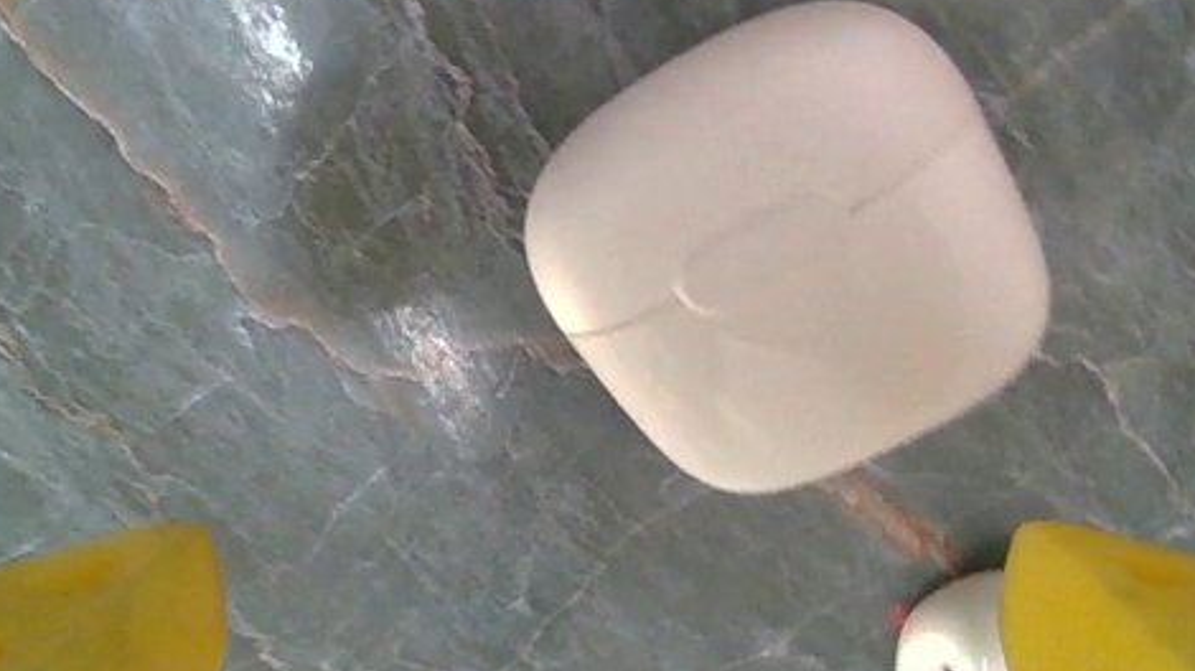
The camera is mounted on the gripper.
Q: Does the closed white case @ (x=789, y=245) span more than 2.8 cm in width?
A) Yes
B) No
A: A
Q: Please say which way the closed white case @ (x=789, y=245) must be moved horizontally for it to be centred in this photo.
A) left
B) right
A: A
